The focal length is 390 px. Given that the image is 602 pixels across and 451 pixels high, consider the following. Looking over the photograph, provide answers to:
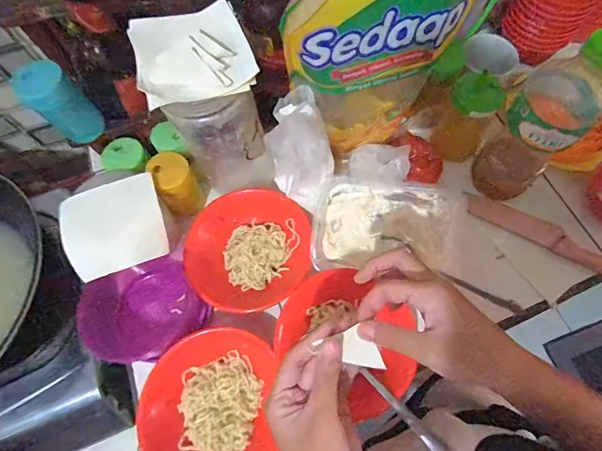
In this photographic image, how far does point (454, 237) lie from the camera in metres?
0.478

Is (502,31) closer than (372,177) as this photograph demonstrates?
No

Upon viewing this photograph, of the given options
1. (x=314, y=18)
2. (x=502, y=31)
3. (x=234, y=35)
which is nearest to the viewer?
(x=314, y=18)

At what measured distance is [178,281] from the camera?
493 mm

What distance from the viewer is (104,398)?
1.850 feet

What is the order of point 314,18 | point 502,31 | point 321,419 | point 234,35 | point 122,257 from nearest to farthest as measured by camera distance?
point 321,419, point 314,18, point 234,35, point 122,257, point 502,31

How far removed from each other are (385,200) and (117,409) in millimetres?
459

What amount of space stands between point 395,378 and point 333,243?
0.546ft

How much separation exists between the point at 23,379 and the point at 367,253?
499 mm

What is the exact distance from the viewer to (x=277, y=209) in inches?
20.26

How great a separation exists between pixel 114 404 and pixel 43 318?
0.546 feet

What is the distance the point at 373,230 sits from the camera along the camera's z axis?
0.485 m

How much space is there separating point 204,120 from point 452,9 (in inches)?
10.18

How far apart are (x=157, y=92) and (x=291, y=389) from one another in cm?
26.6

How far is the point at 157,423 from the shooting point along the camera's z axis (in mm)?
417

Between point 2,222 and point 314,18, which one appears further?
point 2,222

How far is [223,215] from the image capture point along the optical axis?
500 mm

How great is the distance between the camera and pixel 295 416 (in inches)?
11.57

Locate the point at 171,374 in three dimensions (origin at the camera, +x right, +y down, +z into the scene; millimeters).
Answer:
(-137, 157, 446)

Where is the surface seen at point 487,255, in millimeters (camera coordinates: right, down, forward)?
(236, 36, 482)

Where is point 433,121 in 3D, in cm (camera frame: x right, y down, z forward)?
(18.2, -14.3, 51.1)

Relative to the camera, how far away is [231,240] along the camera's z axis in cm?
49.8

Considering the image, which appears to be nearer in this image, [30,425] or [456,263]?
[456,263]
